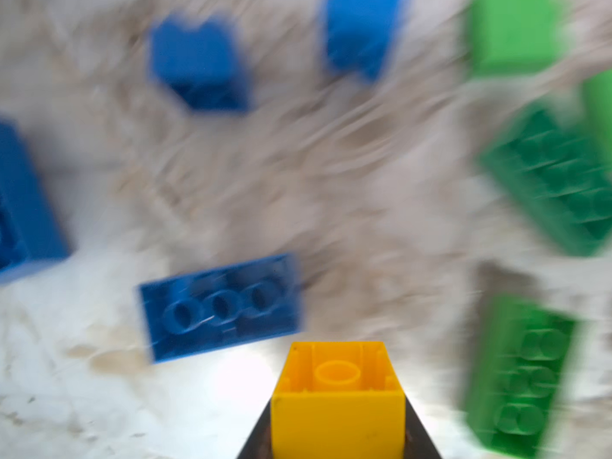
The picture puts the surface at <349, 419> at a depth of 6.5 centimetres.
The camera's distance to the surface at <519, 418> comes out to 11.5 centimetres.
Measured from the camera, the surface at <234, 228> is 14.6 centimetres away.
The camera sees the surface at <492, 121> at a depth of 13.9 centimetres.
Along the camera's viewing axis, the surface at <591, 19> is 13.8 centimetres out.
The surface at <349, 419> and the surface at <492, 121> sit about 14.6 centimetres from each other.
